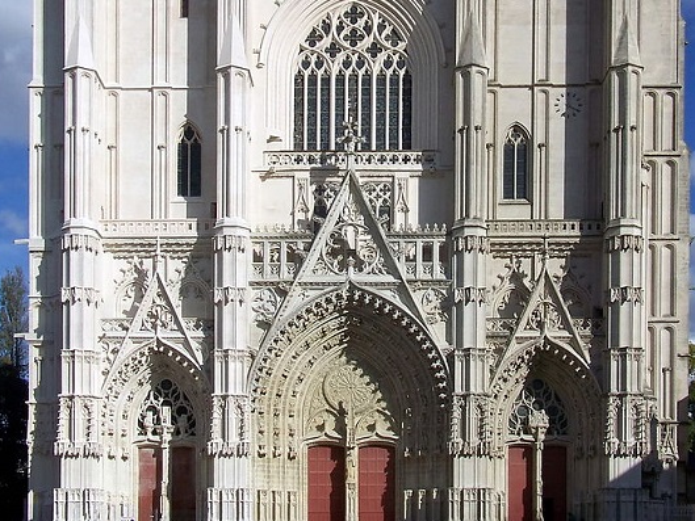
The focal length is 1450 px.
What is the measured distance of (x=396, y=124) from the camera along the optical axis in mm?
40872

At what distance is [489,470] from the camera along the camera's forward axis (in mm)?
37742

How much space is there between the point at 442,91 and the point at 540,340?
7.58 m

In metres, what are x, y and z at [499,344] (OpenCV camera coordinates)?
(4.03, 2.22, 38.46)

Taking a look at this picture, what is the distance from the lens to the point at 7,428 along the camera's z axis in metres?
46.6

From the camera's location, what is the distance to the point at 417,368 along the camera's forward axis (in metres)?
39.0

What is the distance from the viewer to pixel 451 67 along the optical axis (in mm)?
40212

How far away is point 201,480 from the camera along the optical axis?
1522 inches

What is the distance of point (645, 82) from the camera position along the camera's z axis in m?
39.7

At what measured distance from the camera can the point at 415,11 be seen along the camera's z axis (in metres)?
40.8

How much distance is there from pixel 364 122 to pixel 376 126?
0.35 metres

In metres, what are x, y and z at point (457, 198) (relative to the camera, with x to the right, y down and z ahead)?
(2.93, -1.64, 38.62)

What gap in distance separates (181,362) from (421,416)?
6.54 m

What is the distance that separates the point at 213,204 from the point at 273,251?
227cm

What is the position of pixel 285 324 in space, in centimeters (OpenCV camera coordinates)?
(-163, 170, 3847)

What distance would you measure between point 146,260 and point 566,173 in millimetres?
11736

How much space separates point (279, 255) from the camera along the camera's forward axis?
39098 mm

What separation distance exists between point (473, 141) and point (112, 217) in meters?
10.1
